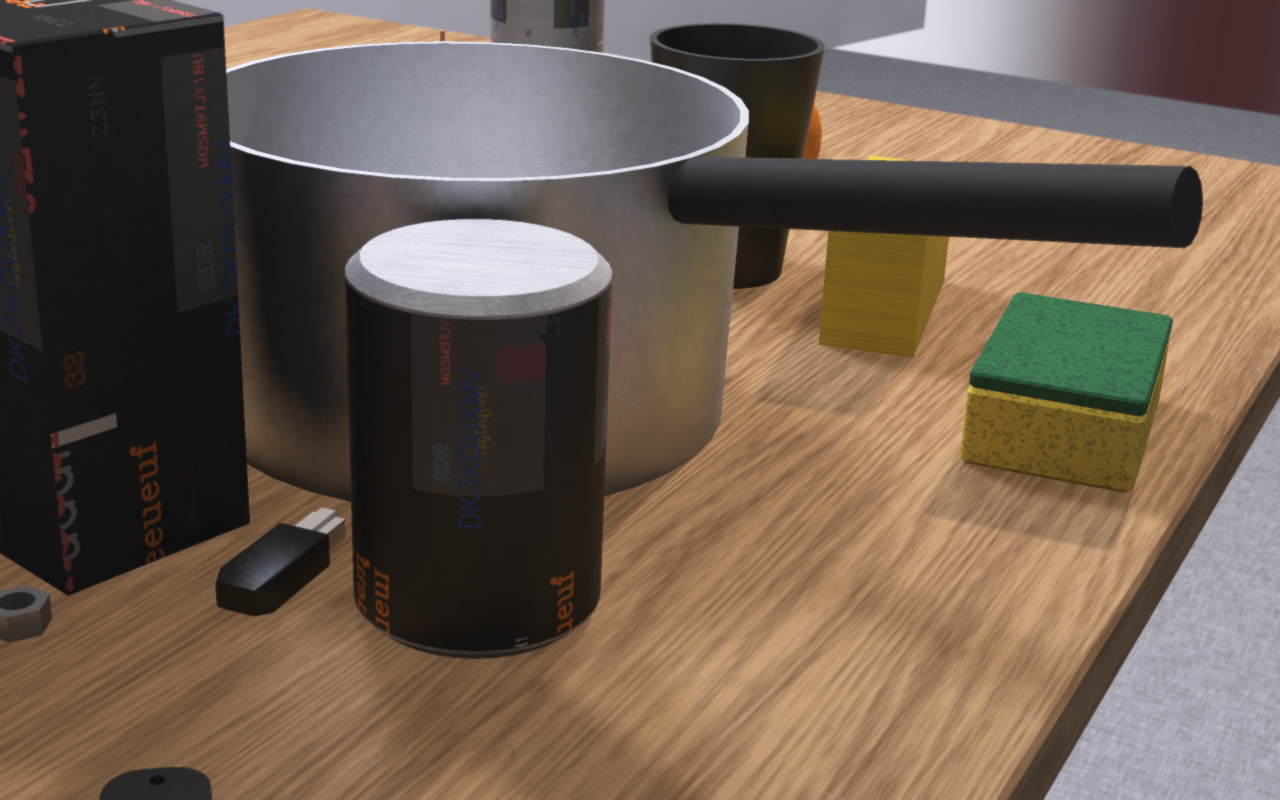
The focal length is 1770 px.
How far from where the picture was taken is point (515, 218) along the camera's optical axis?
547 millimetres

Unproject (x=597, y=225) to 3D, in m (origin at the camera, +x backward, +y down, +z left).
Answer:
(-0.558, -0.055, 0.013)

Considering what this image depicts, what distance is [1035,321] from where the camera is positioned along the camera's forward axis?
674 mm

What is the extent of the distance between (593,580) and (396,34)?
0.836 metres

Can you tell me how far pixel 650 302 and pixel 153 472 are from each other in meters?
0.167

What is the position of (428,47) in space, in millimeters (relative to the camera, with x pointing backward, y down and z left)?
(-716, -143, 86)

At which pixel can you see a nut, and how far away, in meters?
(23,613), 0.500 meters

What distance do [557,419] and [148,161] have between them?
0.141m

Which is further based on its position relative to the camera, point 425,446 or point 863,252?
point 863,252

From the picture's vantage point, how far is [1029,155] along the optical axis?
1.037 metres

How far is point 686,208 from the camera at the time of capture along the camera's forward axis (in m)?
0.569

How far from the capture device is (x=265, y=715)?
47.4 cm

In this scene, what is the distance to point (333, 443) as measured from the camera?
0.584 metres

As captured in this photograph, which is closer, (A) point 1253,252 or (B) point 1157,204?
(B) point 1157,204

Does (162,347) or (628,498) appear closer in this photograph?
(162,347)

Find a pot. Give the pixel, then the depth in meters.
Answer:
(612,211), 0.558 meters

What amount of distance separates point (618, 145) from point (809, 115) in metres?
0.109

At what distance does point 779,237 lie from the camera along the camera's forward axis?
0.801 m

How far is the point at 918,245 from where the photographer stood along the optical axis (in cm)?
71.3
